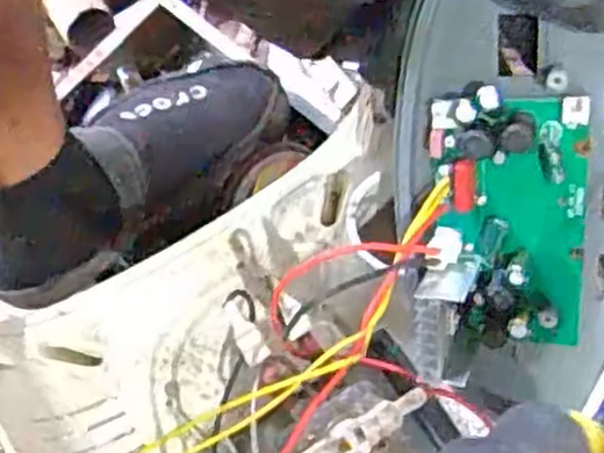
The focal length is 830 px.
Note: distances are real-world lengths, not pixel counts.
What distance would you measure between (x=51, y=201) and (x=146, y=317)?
0.818ft

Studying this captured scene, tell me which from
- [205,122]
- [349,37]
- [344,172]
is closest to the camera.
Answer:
[349,37]

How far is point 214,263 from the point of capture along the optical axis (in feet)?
1.344

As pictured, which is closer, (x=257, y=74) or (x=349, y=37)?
(x=349, y=37)

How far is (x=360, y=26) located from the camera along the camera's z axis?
27.8 cm

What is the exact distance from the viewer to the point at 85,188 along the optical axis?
0.614 metres

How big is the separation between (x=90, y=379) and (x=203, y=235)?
89 mm

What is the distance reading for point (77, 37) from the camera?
0.765 meters

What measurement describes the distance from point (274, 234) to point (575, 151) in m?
0.178

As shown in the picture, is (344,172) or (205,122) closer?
(344,172)

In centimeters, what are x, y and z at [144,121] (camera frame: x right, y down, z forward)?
(-12.5, -8.3, 67.7)

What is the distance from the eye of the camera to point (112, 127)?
2.180 ft

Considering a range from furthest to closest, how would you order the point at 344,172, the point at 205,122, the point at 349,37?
1. the point at 205,122
2. the point at 344,172
3. the point at 349,37

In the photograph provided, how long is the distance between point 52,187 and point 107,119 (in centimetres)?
9.0

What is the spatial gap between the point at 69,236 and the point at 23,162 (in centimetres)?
6.9

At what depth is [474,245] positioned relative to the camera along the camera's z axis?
0.292m

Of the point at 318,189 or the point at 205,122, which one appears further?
the point at 205,122

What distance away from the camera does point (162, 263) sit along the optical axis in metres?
0.409

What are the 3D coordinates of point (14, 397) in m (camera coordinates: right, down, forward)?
(-0.117, 0.070, 0.339)

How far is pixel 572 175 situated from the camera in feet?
0.892

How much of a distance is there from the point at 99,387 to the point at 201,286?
0.068m

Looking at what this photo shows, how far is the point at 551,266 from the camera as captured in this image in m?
0.284

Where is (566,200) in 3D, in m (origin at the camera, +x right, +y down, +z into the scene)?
(0.088, -0.008, 0.275)
